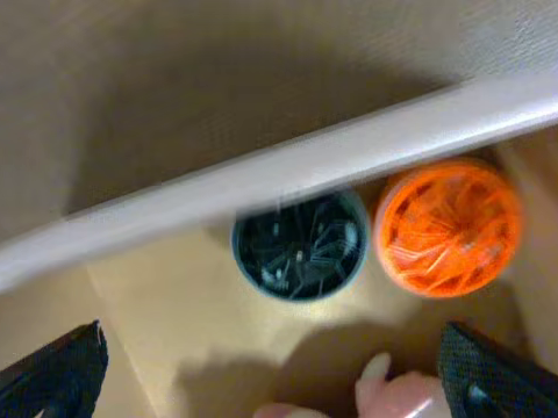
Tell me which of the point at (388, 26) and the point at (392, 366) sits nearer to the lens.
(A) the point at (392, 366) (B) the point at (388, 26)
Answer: B
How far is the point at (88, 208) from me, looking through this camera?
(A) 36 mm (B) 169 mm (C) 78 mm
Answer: B
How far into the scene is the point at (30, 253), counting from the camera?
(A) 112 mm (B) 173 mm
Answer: B
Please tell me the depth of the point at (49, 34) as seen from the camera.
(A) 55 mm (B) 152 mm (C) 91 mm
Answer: B
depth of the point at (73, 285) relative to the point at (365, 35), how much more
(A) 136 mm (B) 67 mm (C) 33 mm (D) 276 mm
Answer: C
